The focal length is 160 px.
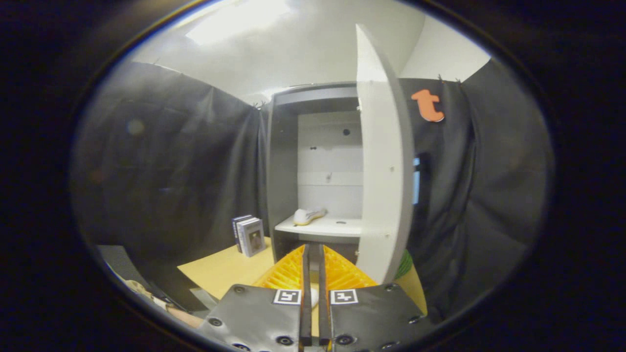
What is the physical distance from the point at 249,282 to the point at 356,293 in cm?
74.5

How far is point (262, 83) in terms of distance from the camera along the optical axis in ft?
4.423

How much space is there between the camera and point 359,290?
0.213ft

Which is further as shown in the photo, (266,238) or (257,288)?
(266,238)

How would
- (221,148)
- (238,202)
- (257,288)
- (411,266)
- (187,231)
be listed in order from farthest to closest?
(238,202) → (221,148) → (187,231) → (411,266) → (257,288)

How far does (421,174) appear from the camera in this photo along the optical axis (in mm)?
746

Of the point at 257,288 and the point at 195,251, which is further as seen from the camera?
the point at 195,251

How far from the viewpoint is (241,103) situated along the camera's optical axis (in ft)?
3.304

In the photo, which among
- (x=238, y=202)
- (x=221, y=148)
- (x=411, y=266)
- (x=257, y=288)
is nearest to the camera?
(x=257, y=288)

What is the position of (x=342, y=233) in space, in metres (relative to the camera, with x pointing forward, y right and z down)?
(0.528, 0.087, 0.204)

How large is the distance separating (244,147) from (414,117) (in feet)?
3.821

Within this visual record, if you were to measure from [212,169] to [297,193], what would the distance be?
571mm

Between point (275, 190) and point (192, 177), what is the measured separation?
56.1 cm

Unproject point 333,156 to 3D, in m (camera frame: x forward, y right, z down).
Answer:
(0.798, 0.082, -0.148)

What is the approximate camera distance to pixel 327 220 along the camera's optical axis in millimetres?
666

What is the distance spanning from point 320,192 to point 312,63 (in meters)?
1.648

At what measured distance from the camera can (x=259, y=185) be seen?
1.143 metres

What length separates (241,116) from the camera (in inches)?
40.49

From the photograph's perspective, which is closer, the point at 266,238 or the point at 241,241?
the point at 241,241

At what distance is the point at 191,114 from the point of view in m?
0.617

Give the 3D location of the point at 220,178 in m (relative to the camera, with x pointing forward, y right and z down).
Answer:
(0.915, -0.630, -0.027)

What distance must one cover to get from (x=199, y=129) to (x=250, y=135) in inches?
18.18

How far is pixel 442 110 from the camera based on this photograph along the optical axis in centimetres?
59.9
